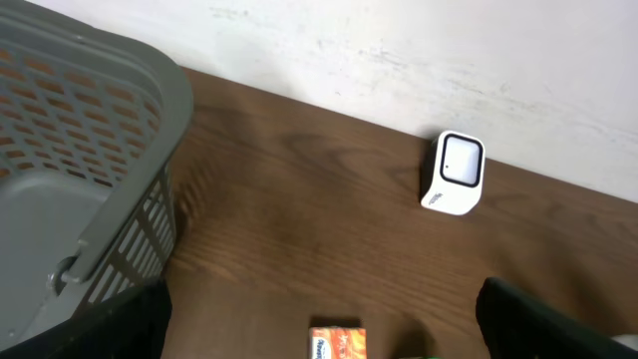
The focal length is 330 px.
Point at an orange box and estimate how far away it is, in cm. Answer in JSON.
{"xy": [337, 343], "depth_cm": 40.4}
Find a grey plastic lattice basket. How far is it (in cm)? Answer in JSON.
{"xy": [96, 96], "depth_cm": 29.1}
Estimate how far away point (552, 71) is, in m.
0.482
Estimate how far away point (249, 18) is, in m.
0.508
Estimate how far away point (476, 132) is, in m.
0.615
